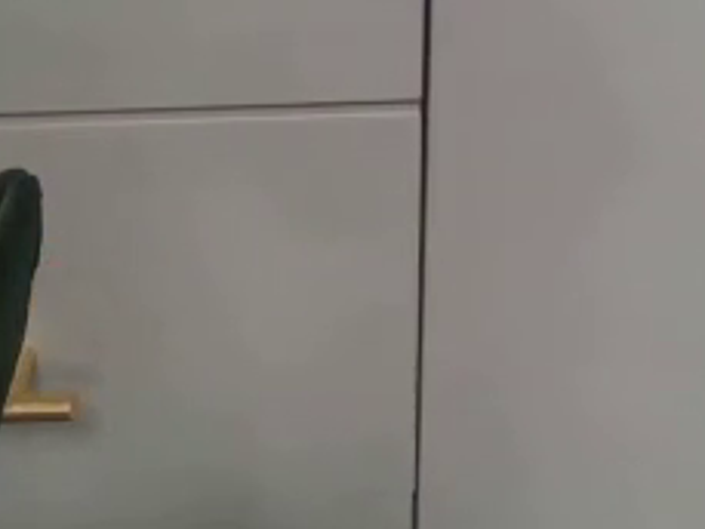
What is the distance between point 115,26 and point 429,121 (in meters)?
0.105

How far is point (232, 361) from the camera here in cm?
42.1

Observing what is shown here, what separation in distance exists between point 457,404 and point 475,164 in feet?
0.467

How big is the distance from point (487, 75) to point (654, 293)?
0.133 m

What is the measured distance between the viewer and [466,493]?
0.511 meters

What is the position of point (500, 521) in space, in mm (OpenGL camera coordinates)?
(78, -135, -536)

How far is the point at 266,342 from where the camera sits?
414 millimetres

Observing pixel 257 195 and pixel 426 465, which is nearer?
pixel 257 195

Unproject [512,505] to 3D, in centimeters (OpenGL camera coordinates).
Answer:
(8.2, -12.4, -52.4)

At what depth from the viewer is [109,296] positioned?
388 millimetres

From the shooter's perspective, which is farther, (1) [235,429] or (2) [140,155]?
(1) [235,429]

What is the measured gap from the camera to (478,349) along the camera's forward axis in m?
0.422

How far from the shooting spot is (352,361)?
1.395 feet

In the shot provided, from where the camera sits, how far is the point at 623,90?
0.328 meters

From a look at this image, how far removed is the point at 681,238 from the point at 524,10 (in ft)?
0.406

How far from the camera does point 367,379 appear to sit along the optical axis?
0.435m

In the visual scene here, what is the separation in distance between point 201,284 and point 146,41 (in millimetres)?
110

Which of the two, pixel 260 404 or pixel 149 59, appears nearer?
pixel 149 59

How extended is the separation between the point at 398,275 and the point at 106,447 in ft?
0.558

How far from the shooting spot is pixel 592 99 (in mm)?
330

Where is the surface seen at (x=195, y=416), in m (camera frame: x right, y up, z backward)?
(-0.069, -0.067, -0.448)
